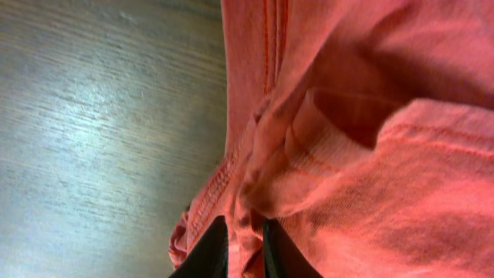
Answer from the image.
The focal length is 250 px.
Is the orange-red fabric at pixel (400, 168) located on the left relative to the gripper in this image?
no
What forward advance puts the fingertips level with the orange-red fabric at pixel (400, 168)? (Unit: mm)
20
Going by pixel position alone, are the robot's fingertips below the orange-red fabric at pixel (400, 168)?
yes
